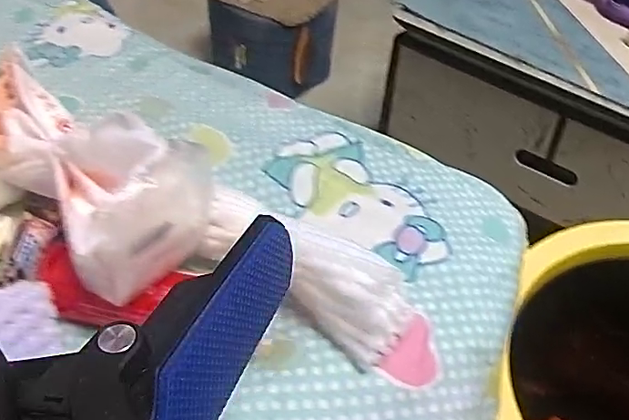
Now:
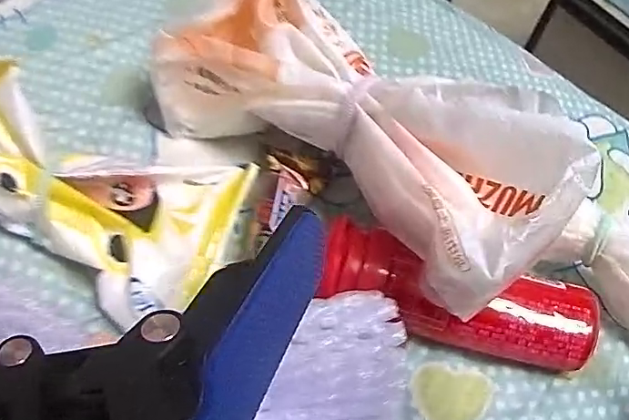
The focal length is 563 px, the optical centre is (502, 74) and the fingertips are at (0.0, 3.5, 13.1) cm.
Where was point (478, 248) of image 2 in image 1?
[78, 236]
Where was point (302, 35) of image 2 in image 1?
[24, 115]
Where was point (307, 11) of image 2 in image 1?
[29, 96]
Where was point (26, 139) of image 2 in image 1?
out of view
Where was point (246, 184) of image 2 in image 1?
[2, 233]
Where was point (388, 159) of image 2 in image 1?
[59, 189]
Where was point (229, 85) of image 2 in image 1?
out of view
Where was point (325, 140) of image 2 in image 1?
[49, 190]
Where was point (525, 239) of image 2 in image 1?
[106, 221]
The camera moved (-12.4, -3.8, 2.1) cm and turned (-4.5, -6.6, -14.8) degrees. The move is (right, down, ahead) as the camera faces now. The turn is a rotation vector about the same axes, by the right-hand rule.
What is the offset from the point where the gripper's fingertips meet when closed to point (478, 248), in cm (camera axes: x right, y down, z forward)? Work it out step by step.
Same point in image 1: (78, 236)
Lens distortion: too large to triangulate
Estimated depth ≈ 13.9 cm
Right of the camera ≈ -0.6 cm
Down from the camera ≈ 4.5 cm
From the fingertips = (right, down, depth) - fingertips = (-0.6, 4.5, 13.9) - (0.0, 3.5, 13.1) = (-0.6, 1.0, 0.8) cm
Between the fingers? maybe
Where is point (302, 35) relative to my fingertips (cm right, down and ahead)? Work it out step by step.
Same point in image 1: (24, 115)
Lens distortion: too large to triangulate
Estimated depth ≈ 19.2 cm
Right of the camera ≈ -7.2 cm
Down from the camera ≈ -1.4 cm
From the fingertips = (right, down, depth) - fingertips = (-7.2, -1.4, 19.2) - (0.0, 3.5, 13.1) = (-7.2, -4.9, 6.1) cm
Between the fingers? no
